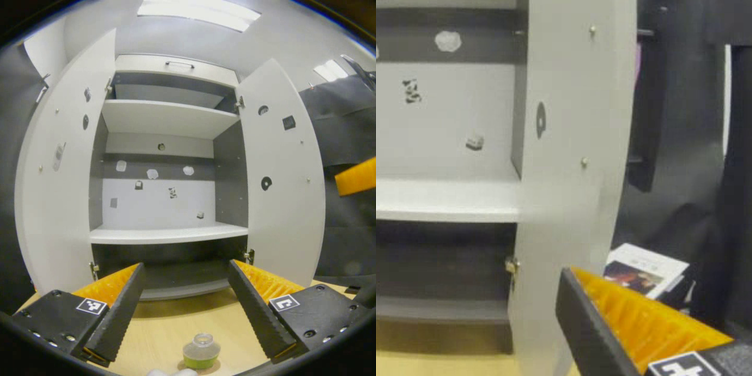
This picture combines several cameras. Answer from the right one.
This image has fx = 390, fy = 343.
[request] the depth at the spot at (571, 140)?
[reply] 30.7 centimetres
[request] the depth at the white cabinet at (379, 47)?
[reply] 62.8 centimetres
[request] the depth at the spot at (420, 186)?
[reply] 60.0 centimetres
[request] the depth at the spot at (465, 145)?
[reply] 75.3 centimetres
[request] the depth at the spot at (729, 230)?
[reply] 109.9 centimetres
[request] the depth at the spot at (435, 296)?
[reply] 66.4 centimetres
